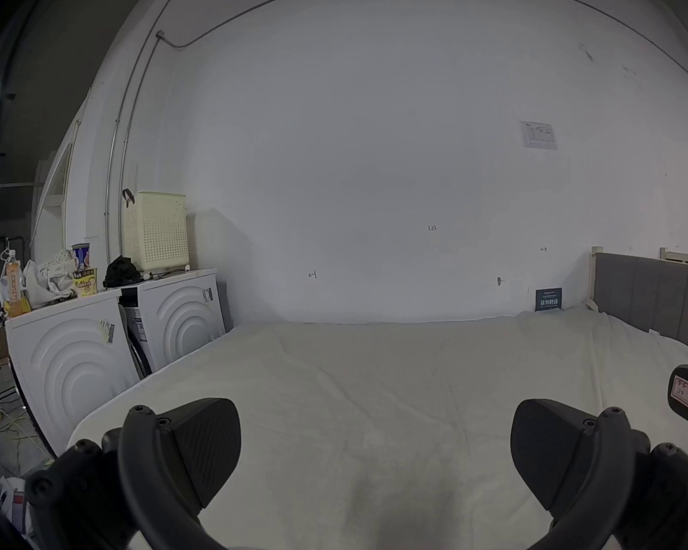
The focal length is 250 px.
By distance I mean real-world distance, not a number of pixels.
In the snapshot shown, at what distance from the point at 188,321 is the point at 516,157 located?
191.4 centimetres

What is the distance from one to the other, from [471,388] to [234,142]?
71.09 inches

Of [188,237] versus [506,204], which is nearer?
[506,204]

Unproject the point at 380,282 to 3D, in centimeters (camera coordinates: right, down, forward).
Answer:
(18.5, 3.6, 125.0)

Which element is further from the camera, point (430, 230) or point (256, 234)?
point (256, 234)

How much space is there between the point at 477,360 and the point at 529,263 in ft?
2.372

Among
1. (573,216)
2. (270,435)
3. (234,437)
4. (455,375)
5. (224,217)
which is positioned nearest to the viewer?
(234,437)

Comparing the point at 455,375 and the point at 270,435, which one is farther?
the point at 455,375

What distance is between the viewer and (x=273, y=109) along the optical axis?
1.292 metres

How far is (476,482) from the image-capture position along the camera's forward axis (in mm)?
271

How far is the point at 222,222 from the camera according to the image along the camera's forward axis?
148.1 cm

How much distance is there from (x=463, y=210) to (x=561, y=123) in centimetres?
88.3

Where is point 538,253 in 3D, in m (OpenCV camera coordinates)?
(1.006, -0.122, 1.005)

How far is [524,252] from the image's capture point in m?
1.030

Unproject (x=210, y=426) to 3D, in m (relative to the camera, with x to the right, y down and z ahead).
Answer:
(-0.047, 0.051, 0.066)

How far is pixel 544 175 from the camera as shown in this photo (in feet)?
3.077

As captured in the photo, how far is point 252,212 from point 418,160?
38.96 inches

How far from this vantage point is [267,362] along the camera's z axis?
0.825m

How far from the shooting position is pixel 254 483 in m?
0.326

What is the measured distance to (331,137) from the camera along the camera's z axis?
122.7 centimetres

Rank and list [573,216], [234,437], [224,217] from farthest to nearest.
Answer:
[224,217], [573,216], [234,437]

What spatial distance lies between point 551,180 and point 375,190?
3.190 ft

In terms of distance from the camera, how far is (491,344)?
762 mm
